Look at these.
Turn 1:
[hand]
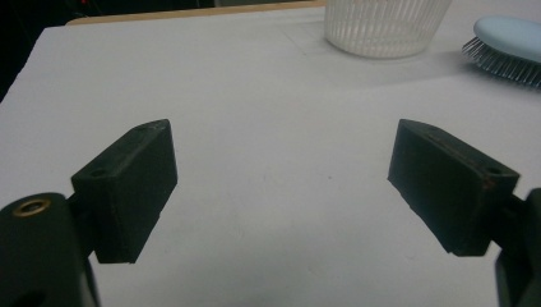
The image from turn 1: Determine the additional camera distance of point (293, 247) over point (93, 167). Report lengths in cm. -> About 7.2 cm
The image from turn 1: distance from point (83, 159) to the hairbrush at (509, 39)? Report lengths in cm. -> About 38.1 cm
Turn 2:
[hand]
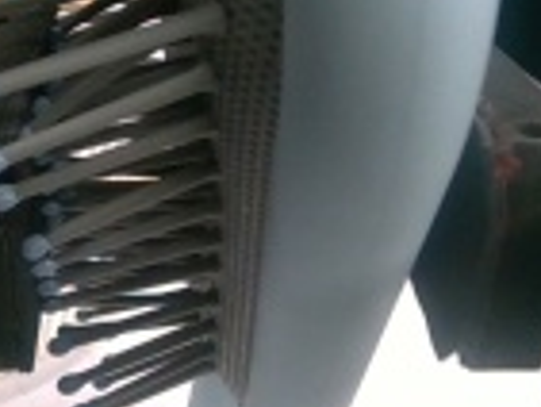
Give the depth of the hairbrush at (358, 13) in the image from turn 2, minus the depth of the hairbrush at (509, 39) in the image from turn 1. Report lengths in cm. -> -20.3 cm
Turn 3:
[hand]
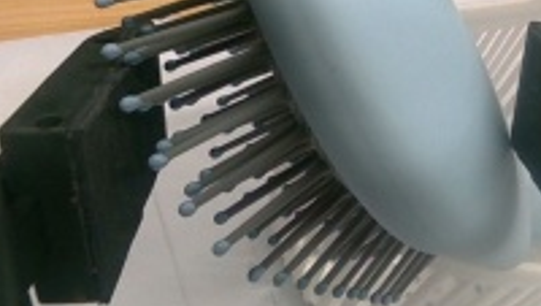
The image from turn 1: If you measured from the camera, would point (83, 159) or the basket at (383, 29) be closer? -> Point (83, 159)
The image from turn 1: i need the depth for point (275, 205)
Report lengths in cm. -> About 16.1 cm
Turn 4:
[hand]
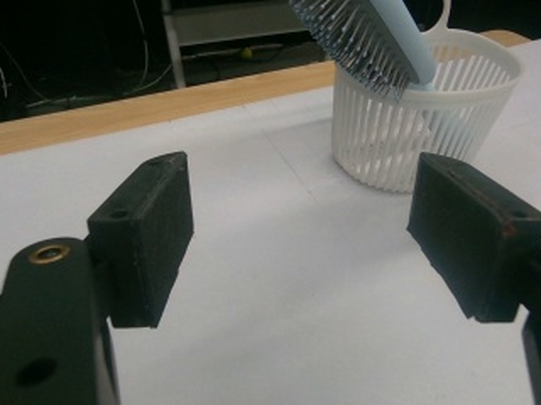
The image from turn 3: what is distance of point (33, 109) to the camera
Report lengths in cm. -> About 8.1 cm
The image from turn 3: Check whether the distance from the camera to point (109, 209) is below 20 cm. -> Yes
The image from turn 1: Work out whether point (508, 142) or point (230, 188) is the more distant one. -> Point (508, 142)
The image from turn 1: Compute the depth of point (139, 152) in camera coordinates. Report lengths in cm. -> About 7.7 cm
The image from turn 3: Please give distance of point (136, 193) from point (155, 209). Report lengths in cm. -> About 14.2 cm
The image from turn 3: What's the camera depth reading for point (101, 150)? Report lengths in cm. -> About 8.2 cm
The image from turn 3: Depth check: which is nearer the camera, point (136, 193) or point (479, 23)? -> Point (136, 193)
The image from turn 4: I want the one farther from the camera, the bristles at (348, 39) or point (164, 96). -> Point (164, 96)
